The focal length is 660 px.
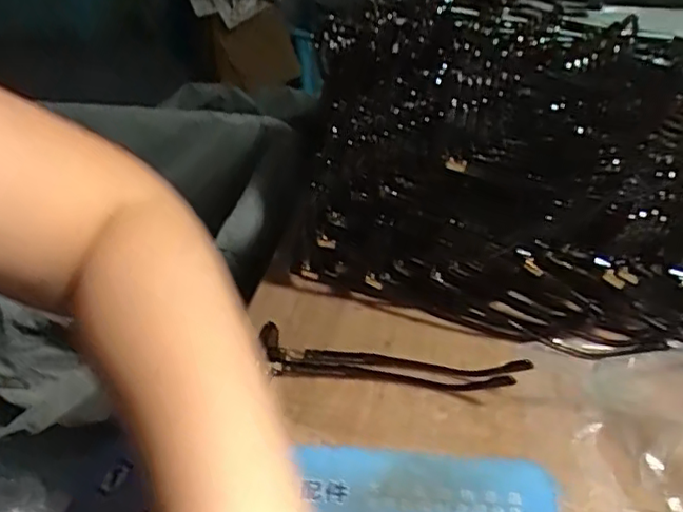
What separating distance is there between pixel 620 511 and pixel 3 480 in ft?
2.67

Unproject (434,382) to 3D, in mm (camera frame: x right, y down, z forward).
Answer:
(54, 73, 382)

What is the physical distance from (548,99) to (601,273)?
185mm

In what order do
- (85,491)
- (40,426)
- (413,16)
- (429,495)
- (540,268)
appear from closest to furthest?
(429,495) < (540,268) < (413,16) < (40,426) < (85,491)

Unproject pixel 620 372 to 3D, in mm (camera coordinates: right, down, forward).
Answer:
(163, 68, 386)

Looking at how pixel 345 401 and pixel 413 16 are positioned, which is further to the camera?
pixel 413 16

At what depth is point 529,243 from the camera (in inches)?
15.58

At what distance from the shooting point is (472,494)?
318 mm

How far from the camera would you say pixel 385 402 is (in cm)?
37.1

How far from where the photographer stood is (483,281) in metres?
0.41

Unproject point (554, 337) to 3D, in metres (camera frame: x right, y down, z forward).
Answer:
(0.131, 0.050, 0.405)

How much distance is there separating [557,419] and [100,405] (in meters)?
0.48

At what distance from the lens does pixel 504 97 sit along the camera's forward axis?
0.44 metres

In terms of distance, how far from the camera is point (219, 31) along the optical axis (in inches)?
82.33

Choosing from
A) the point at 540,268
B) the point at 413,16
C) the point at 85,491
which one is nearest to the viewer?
the point at 540,268

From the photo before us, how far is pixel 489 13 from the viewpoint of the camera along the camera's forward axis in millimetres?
643

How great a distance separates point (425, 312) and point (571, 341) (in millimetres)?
91

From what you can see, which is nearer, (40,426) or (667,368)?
(667,368)

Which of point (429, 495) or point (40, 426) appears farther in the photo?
point (40, 426)

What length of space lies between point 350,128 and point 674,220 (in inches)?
8.48

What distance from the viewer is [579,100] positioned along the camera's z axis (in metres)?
0.50

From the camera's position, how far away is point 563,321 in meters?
0.41

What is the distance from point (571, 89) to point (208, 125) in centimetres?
61.5
